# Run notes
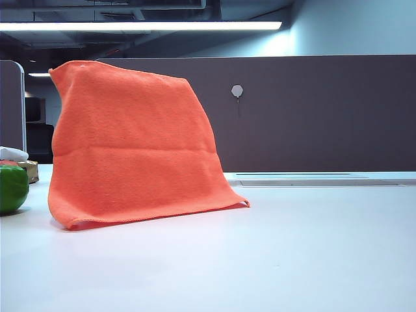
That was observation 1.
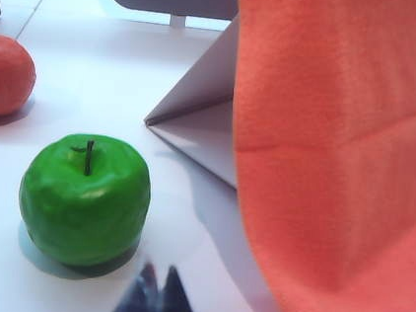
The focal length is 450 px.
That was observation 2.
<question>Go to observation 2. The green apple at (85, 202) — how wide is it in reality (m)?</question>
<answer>0.078</answer>
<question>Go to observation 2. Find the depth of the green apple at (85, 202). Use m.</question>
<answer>0.254</answer>
